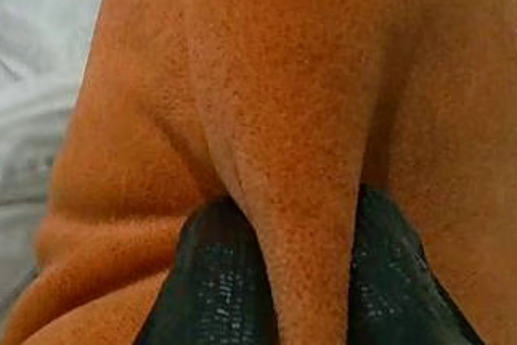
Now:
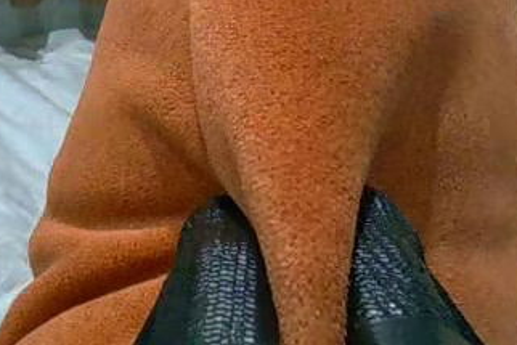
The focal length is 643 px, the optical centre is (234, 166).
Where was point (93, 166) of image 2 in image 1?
moved
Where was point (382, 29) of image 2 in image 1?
moved
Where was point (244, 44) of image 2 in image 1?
moved
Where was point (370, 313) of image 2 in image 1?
on the gripper
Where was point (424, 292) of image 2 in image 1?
on the gripper
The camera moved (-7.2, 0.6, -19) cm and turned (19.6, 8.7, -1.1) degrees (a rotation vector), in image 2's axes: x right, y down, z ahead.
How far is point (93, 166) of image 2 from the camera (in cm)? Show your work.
Same point in image 1: it moved, so can't triangulate
Depth by eye ≈ 12.2 cm
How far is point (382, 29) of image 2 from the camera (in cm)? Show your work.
Same point in image 1: it moved, so can't triangulate
Depth by eye ≈ 9.0 cm
